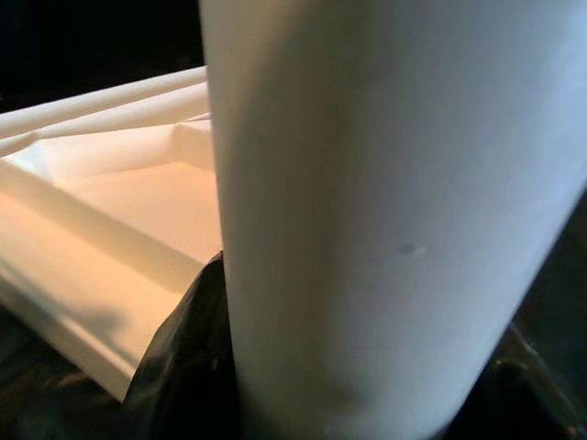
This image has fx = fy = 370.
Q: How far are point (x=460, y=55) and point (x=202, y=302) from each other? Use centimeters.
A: 5.5
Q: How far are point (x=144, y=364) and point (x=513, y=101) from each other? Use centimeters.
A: 6.5
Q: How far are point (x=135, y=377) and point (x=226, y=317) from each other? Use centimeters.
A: 1.7
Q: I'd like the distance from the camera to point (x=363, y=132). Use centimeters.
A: 4.3
